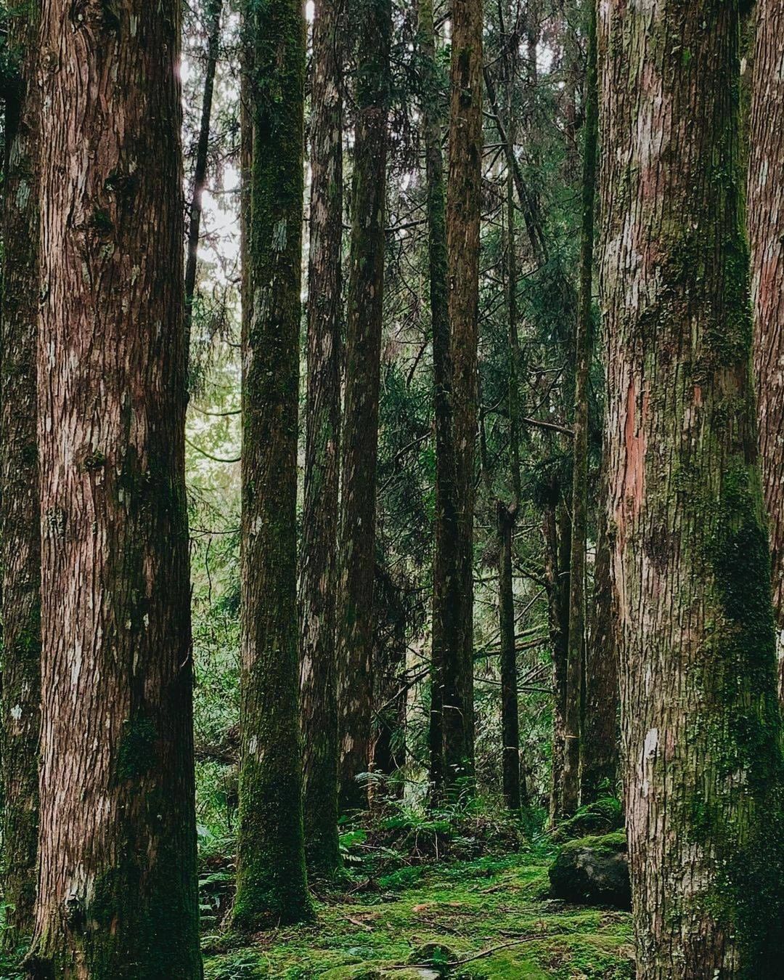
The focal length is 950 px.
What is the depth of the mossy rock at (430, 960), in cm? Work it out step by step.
Opposite edges: (415, 947), (453, 970)
Physical size ~ 22.8 cm
Apparent size = sqrt((453 - 415)**2 + (970 - 947)**2) = 44 px
Depth = focal length * physical size / apparent size = 950 * 22.8 / 44 = 492.3 cm
